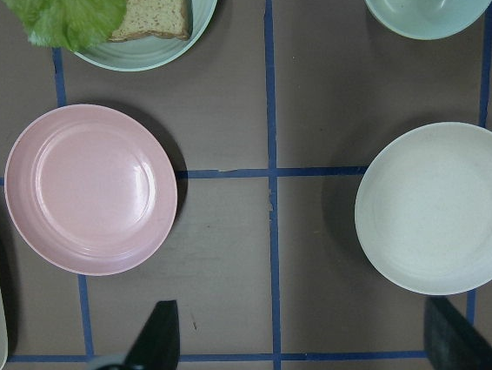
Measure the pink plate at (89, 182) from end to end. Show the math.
True span ~ 20.5 cm
Opposite edges: (27, 127), (153, 253)
Apparent span = sqrt((153 - 27)**2 + (253 - 127)**2) = 178 px
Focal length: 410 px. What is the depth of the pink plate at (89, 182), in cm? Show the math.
Depth = focal length * true span / apparent span = 410 * 20.5 / 178 = 47.2 cm
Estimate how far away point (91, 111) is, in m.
0.46
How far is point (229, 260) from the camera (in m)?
0.51
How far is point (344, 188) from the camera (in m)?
0.49
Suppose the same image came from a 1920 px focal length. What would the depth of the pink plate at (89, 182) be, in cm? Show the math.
Depth = focal length * true span / apparent span = 1920 * 20.5 / 178 = 221.1 cm
